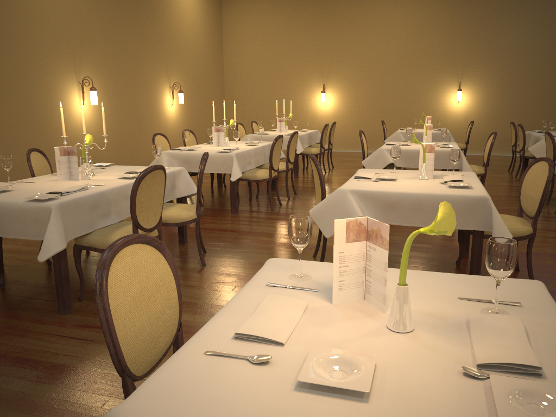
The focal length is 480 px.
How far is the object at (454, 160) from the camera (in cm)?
392.9
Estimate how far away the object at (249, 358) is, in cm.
120.2
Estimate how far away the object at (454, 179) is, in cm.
376.3
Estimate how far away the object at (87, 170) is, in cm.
358.8
